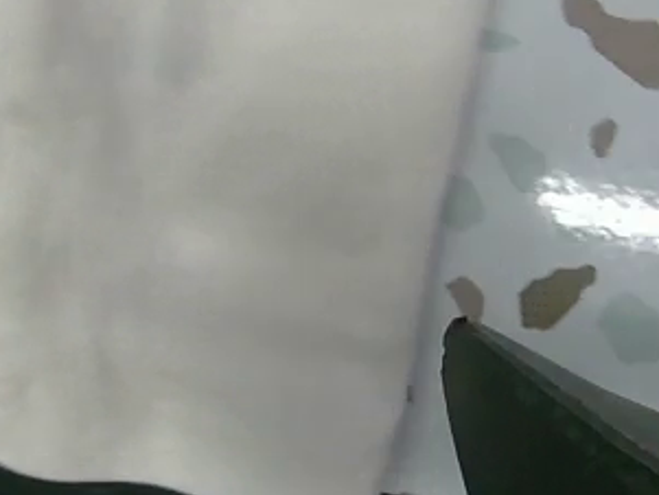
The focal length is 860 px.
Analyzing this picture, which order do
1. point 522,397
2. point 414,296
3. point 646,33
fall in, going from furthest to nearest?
point 414,296 → point 646,33 → point 522,397

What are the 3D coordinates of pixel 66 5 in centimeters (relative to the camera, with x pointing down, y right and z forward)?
(-5.9, -6.4, 20.3)

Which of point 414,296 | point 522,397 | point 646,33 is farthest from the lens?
point 414,296

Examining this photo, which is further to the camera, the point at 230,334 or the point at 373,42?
the point at 230,334

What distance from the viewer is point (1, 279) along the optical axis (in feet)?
0.739

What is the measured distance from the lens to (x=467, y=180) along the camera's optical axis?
20.8 centimetres

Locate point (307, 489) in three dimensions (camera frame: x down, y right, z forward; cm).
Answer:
(6.4, -0.6, 22.9)

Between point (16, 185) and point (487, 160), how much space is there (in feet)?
0.387

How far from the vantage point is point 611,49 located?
0.197 meters

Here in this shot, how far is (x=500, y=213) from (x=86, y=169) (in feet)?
0.335

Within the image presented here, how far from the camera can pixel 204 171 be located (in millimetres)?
212

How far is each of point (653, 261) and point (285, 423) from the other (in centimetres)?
9.8

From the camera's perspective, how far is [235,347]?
0.738 ft

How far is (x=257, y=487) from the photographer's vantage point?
227 millimetres

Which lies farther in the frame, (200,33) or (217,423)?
(217,423)

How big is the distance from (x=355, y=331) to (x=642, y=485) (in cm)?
13.4

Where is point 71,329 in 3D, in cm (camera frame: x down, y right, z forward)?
(2.2, -7.0, 22.7)

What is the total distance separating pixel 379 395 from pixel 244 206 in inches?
2.35

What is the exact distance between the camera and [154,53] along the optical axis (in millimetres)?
204

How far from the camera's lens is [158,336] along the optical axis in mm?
226

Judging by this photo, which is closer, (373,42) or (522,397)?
(522,397)

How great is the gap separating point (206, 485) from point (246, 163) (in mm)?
86

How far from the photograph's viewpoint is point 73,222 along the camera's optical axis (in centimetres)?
21.9
